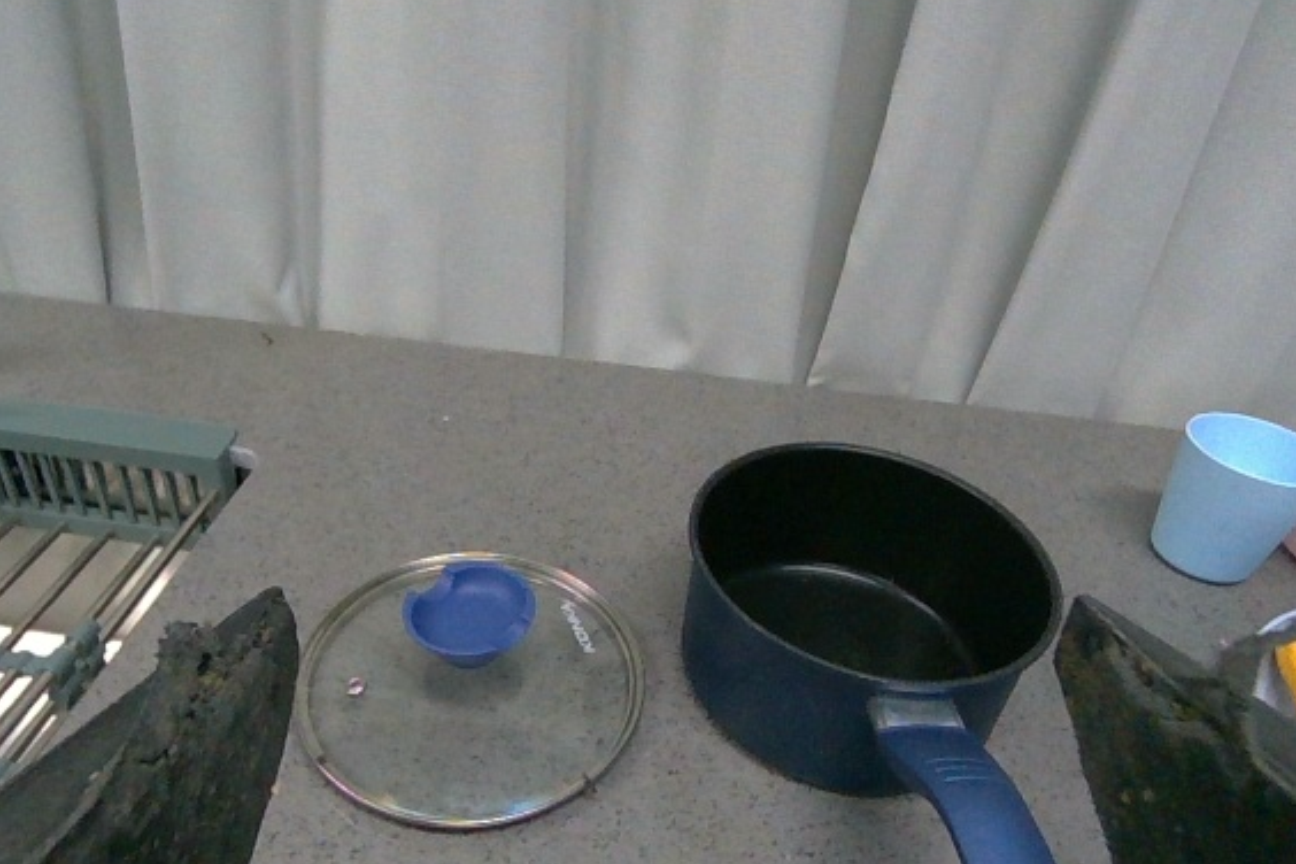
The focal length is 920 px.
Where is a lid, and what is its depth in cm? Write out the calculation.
Pixel: (433, 738)
Edges: (468, 552), (468, 828)
Size in pixels = 828 − 552 = 276 px
Physical size ≈ 12.5 cm
Depth = focal length × physical size ÷ size in pixels = 920 × 12.5 ÷ 276 = 41.7 cm
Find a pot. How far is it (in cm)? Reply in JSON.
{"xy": [872, 603], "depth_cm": 50.9}
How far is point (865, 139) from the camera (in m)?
0.626
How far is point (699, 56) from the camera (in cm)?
60.9
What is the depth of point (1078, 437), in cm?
68.9
